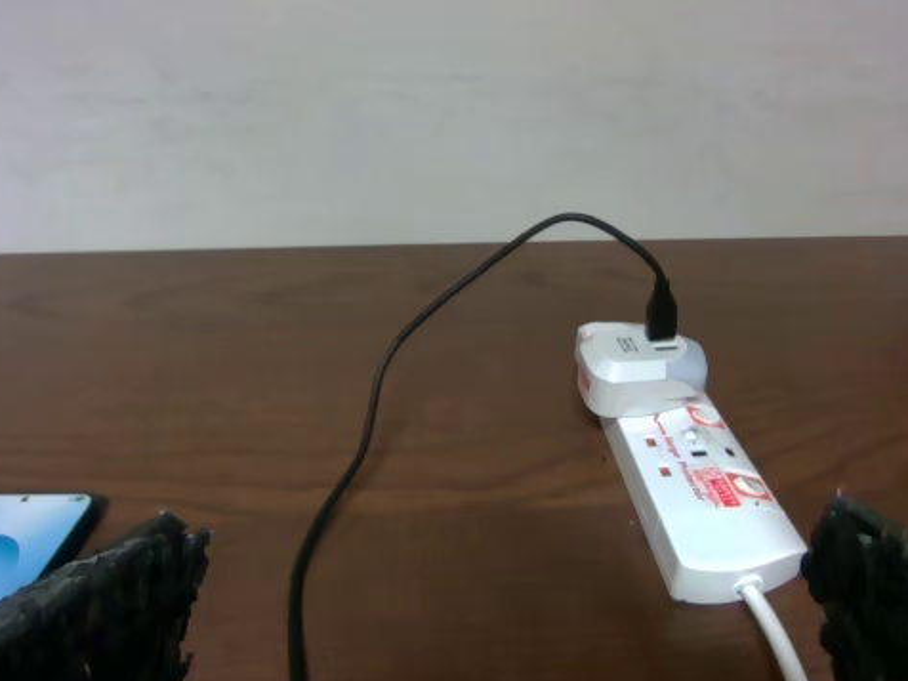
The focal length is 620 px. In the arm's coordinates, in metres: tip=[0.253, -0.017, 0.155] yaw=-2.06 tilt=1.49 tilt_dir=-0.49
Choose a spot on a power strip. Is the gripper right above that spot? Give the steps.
Power strip: pixel (725, 542)
Going straight down, the gripper lands: below the image
Gap right in the image ≈ 0.107 m
Gap up in the image ≈ 0.131 m
Image right, in the arm's axes = (cos(yaw), sin(yaw)) = (cos(-2.06), sin(-2.06)) = (-0.470, -0.883)
Image up, in the arm's axes = (-sin(yaw), cos(yaw)) = (0.883, -0.470)
Move = gap right × image right + gap up × image up = 0.107 × (-0.470, -0.883) + 0.131 × (0.883, -0.470) = (0.065, -0.156) m
Goal = tip + move = (0.253, -0.017) + (0.065, -0.156) = (0.318, -0.173) m
Length of the move = √(0.065² + (-0.156)²) = 0.169 m
Lined up (within 0.02 m)? 0.169 ≥ 0.02, so no
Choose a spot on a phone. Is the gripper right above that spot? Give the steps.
Phone: pixel (0, 536)
Going straight down, the gripper lands: below the image
Gap right in the image ≈ -0.233 m
Gap up in the image ≈ 0.141 m
Image right, in the arm's axes = (cos(yaw), sin(yaw)) = (cos(-2.06), sin(-2.06)) = (-0.470, -0.883)
Image up, in the arm's axes = (-sin(yaw), cos(yaw)) = (0.883, -0.470)
Move = gap right × image right + gap up × image up = -0.233 × (-0.470, -0.883) + 0.141 × (0.883, -0.470) = (0.234, 0.139) m
Goal = tip + move = (0.253, -0.017) + (0.234, 0.139) = (0.487, 0.122) m
Length of the move = √(0.234² + 0.139²) = 0.272 m
Lined up (within 0.02 m)? 0.272 ≥ 0.02, so no
